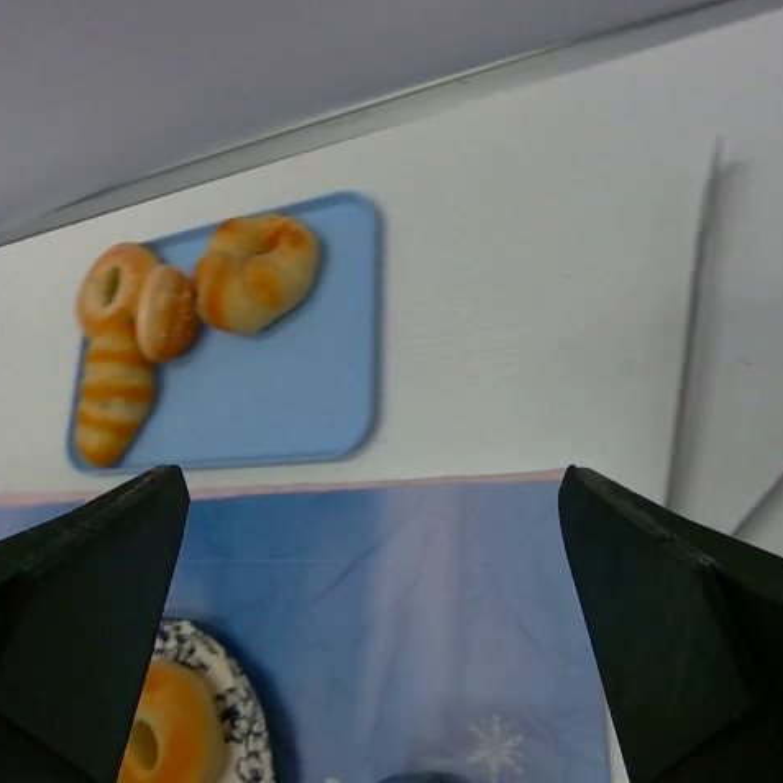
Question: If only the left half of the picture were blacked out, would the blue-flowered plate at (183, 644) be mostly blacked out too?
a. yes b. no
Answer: a

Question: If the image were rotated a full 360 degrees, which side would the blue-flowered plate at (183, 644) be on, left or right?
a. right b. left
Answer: b

